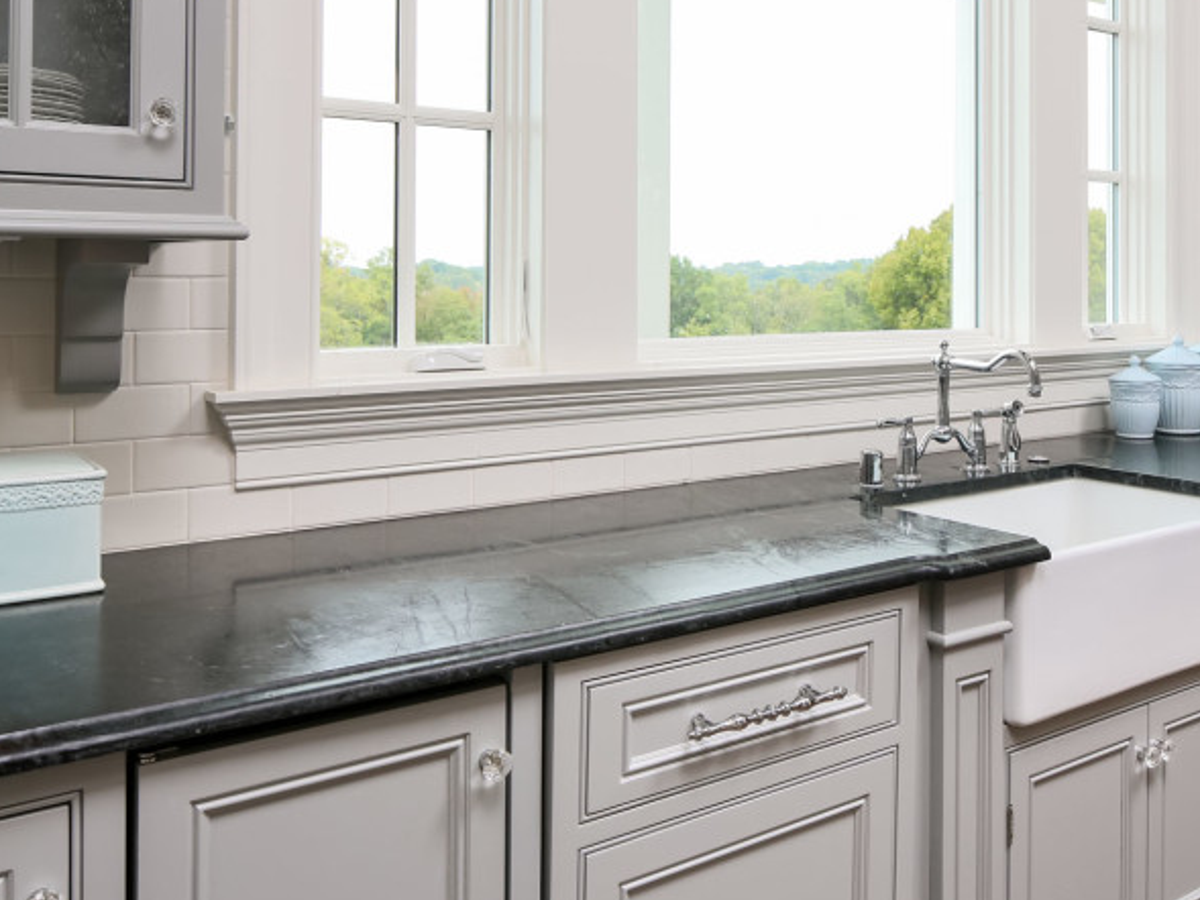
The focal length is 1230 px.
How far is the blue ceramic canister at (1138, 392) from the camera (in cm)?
312.9
